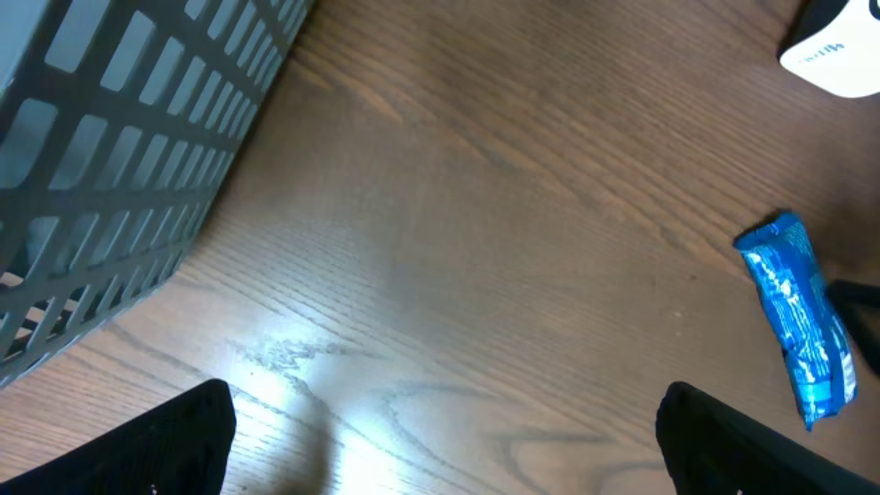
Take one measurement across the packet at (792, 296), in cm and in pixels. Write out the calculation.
Real size ≈ 19.0 cm
Opposite edges: (763, 223), (839, 412)
Size in the image = √((839 - 763)² + (412 - 223)²) = 204 px
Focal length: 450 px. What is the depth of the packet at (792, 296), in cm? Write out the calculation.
Distance = focal length · real size / size in the image = 450 · 19.0 / 204 = 41.9 cm
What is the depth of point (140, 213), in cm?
20.8
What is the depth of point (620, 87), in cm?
37.8
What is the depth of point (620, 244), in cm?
39.1
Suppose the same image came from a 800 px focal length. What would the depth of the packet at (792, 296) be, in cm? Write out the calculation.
Distance = focal length · real size / size in the image = 800 · 19.0 / 204 = 74.5 cm
